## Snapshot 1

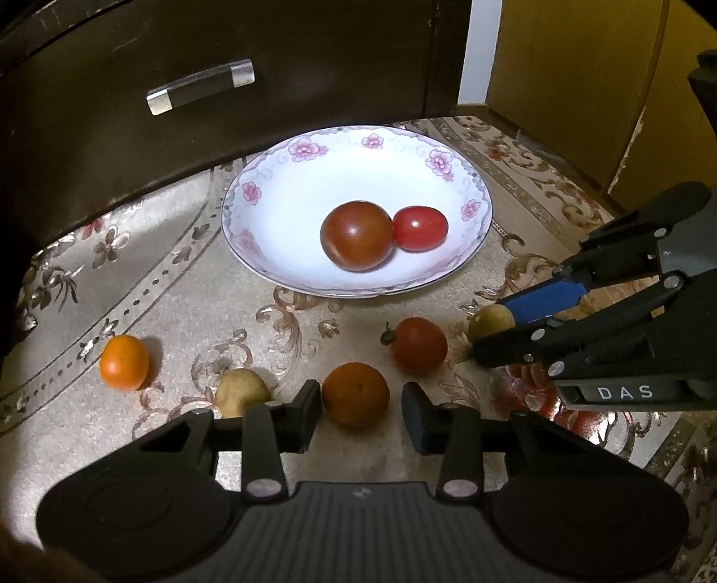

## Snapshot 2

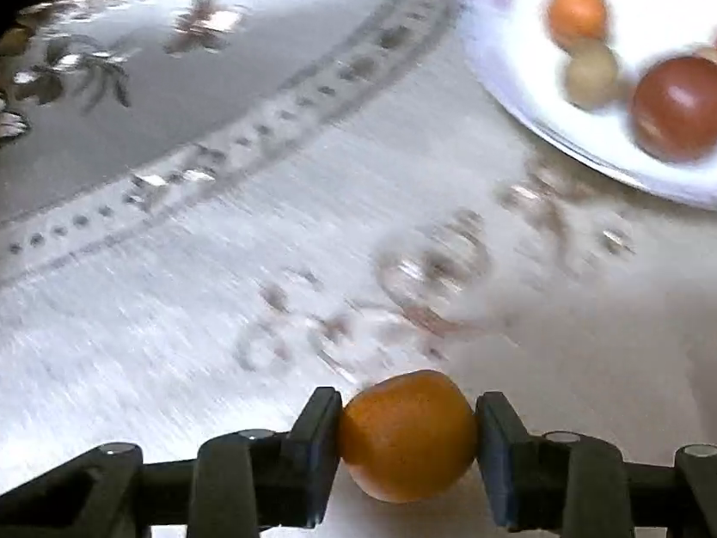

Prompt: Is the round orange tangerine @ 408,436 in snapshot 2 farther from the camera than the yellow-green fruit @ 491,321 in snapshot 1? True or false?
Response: false

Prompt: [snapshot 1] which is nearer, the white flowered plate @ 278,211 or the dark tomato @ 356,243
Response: dark tomato

